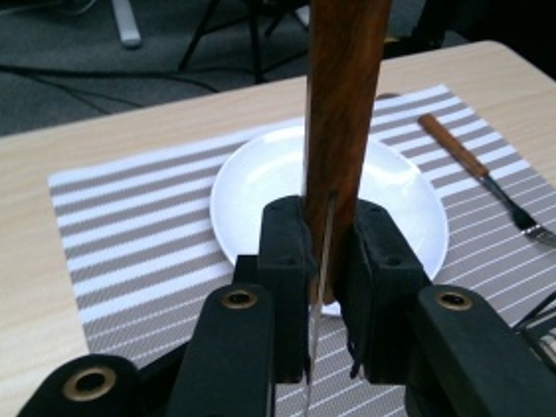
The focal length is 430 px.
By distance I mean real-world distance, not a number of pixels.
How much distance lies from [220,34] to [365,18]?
1812mm

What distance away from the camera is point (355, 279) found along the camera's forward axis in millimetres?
88

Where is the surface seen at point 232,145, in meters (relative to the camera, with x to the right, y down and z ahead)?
(-0.045, -0.062, 0.425)

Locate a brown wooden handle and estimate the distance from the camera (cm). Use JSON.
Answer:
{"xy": [347, 95], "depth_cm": 7.3}

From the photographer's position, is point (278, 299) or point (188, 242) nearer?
point (278, 299)

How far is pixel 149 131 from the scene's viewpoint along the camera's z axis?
0.426 m

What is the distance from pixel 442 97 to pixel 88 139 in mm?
397

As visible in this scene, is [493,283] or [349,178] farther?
[493,283]

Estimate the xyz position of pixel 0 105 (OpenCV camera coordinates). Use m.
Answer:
(-0.870, -0.323, 1.351)

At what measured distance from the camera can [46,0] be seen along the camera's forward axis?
1777 millimetres

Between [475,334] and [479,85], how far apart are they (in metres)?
0.553

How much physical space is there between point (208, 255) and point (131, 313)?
71 millimetres

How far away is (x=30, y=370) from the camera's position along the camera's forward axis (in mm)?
274

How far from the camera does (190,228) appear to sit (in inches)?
13.99

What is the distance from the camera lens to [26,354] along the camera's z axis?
0.918 ft

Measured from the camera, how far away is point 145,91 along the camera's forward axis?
1457 mm

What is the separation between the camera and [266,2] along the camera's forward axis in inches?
43.80
